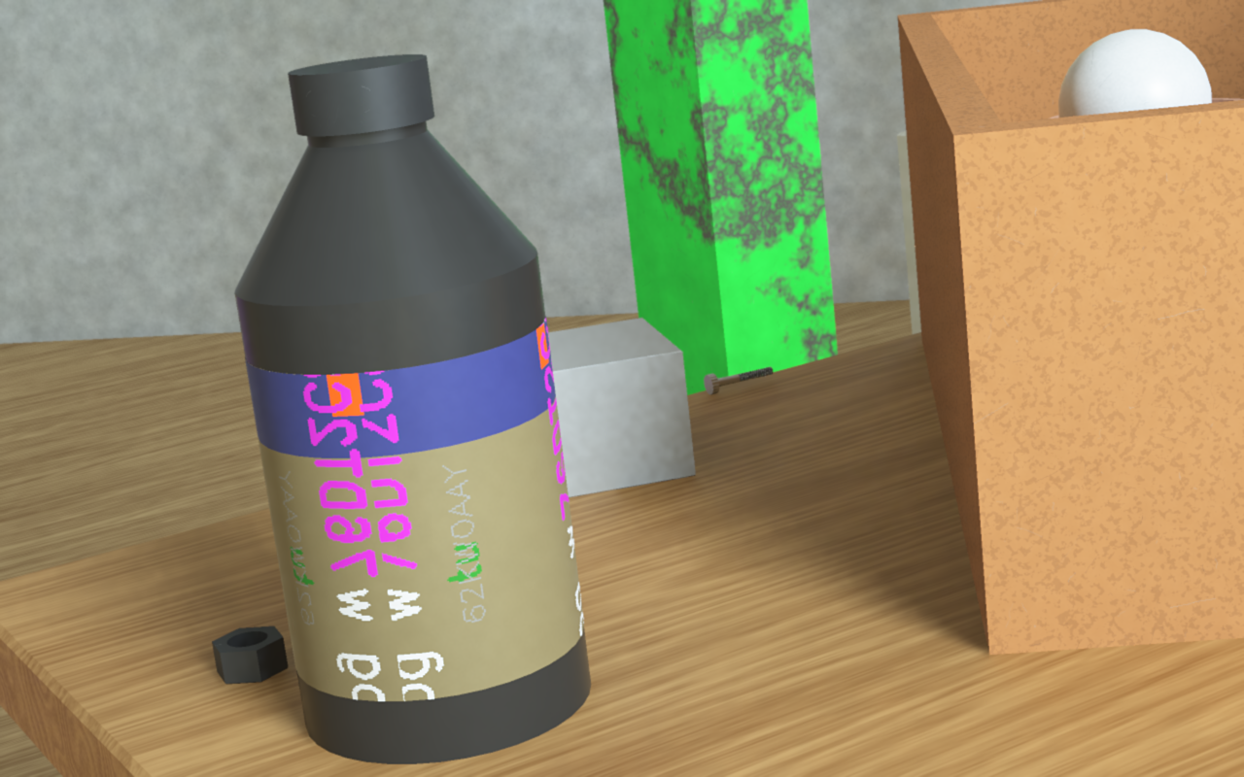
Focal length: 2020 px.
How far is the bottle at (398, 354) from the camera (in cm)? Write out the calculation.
True span ≈ 15.2 cm
Edge pixels: (354, 59), (459, 759)
Span in pixels = √((459 - 354)² + (759 - 59)²) = 708 px
Depth = focal length × true span / span in pixels = 2020 × 15.2 / 708 = 43.4 cm
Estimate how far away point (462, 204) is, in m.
0.429
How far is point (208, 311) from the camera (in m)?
4.498
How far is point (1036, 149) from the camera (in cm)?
43.1
